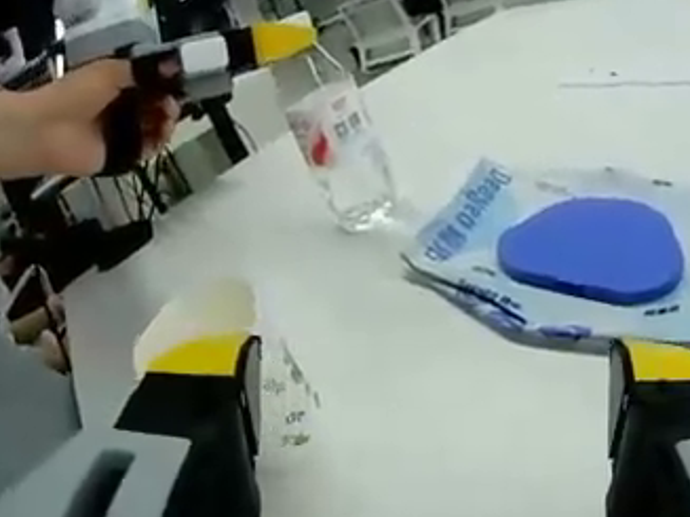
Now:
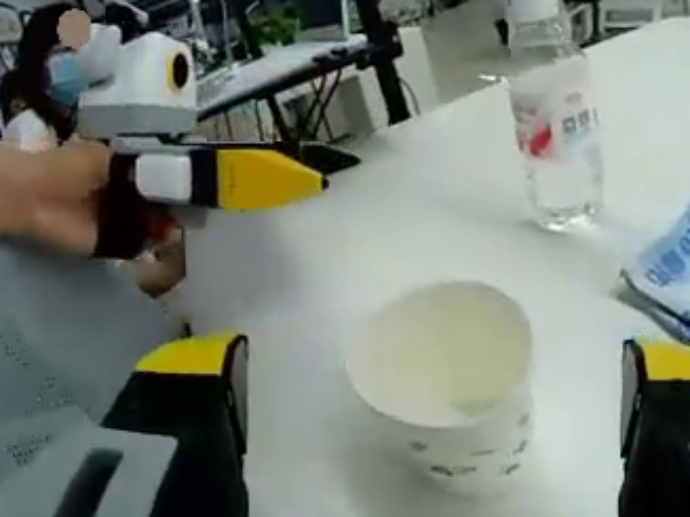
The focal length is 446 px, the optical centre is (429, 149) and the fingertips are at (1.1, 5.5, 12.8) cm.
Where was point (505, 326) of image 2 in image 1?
[245, 308]
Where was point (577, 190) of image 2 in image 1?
[366, 189]
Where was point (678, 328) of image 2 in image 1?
[457, 296]
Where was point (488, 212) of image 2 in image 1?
[302, 226]
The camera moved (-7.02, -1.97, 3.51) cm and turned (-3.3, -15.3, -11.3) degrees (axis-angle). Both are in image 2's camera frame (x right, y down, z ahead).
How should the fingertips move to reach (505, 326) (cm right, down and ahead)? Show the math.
In image 1: (245, 308)
Lens distortion: too large to triangulate
Estimated depth ~ 15.7 cm
Right of the camera ~ 2.9 cm
Down from the camera ~ 6.7 cm
Offset = (right, down, depth) - fingertips = (2.9, 6.7, 15.7) - (1.1, 5.5, 12.8) = (1.8, 1.2, 2.9) cm
Between the fingers? no
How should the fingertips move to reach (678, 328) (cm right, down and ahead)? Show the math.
In image 1: (457, 296)
Lens distortion: too large to triangulate
Estimated depth ~ 19.9 cm
Right of the camera ~ 13.4 cm
Down from the camera ~ 9.7 cm
Offset = (right, down, depth) - fingertips = (13.4, 9.7, 19.9) - (1.1, 5.5, 12.8) = (12.3, 4.2, 7.1) cm
Between the fingers? no
